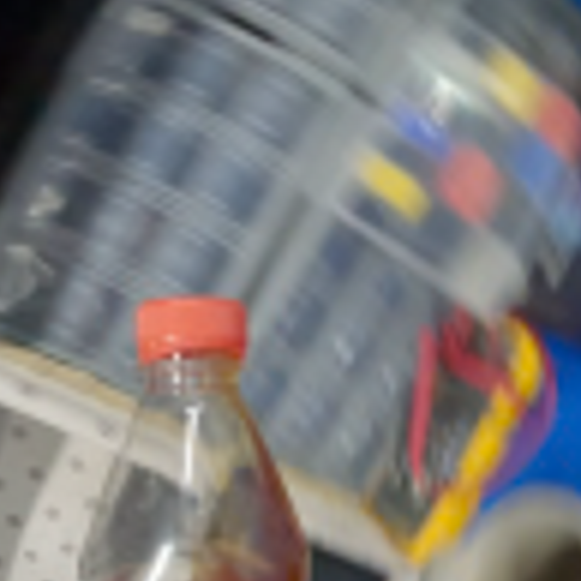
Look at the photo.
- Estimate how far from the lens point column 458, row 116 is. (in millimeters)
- 338 millimeters
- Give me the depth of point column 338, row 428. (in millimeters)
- 405 millimeters
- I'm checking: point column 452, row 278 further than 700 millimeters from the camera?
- no
